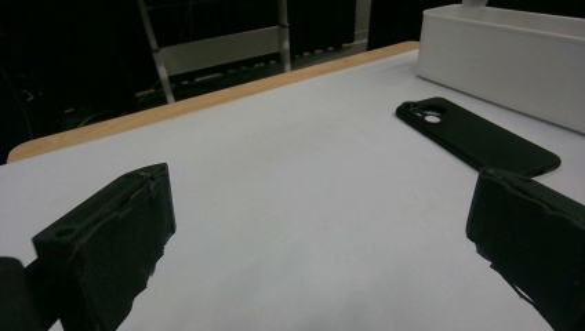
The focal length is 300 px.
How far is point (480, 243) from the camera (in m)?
0.085
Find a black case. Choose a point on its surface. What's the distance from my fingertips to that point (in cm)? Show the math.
Where the fingertips would meet: at (317, 185), depth ≈ 11.4 cm
Black case: at (475, 134), depth ≈ 32.4 cm
Ahead = object depth − fingertip depth = 32.4 − 11.4 = 21.0 cm
Right of the fingertips ≈ 18.9 cm
Down from the fingertips ≈ -4.2 cm
Straight-line distance = √(ahead² + right² + down²) = √(21.0² + 18.9² + (-4.2)²) = 28.6 cm
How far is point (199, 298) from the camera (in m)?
0.198
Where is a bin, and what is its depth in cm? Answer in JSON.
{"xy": [504, 57], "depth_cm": 36.1}
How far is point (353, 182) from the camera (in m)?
0.284
